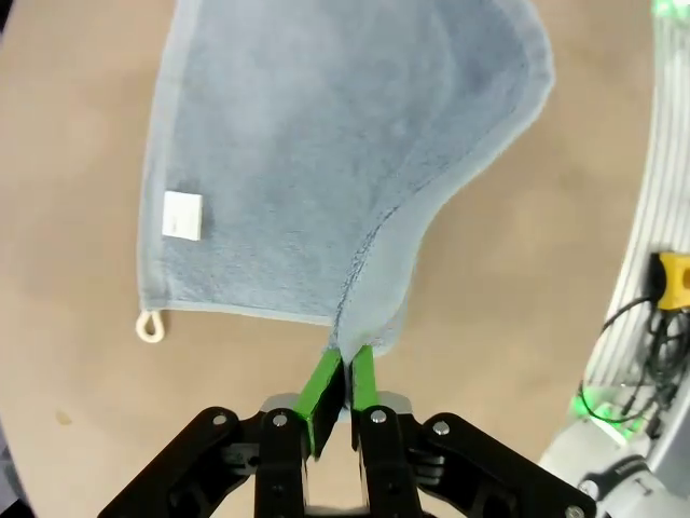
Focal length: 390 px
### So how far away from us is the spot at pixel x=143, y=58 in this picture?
9.0 inches

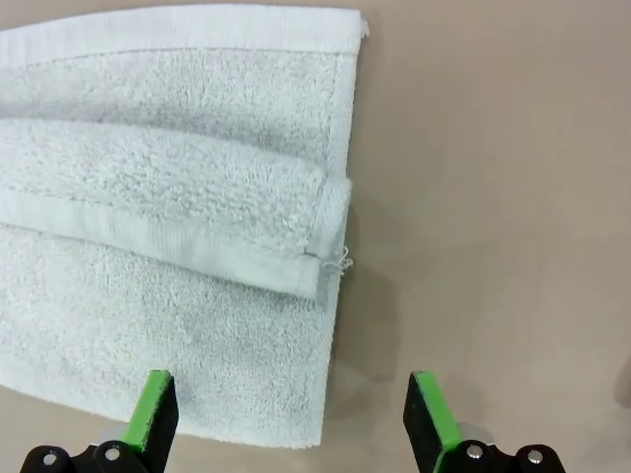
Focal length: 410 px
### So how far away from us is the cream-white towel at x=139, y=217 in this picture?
5.1 inches

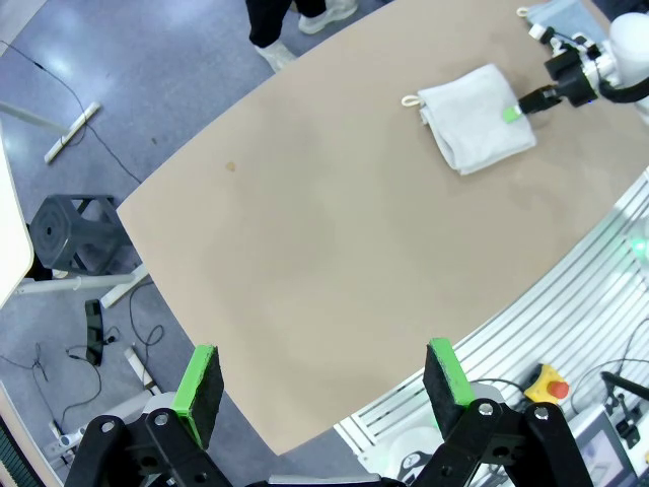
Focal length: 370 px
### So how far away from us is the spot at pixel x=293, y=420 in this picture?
24.8 inches

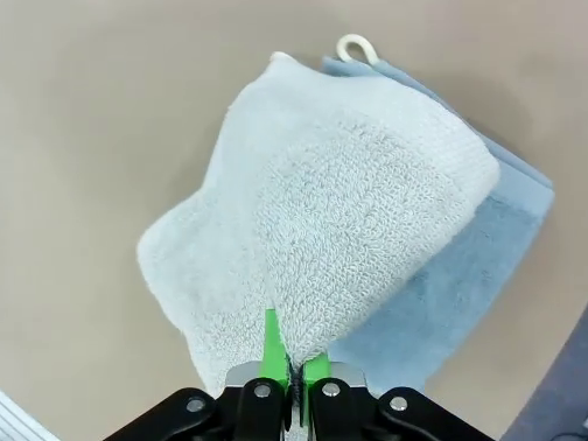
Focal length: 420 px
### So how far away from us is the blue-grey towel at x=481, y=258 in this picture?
9.7 inches

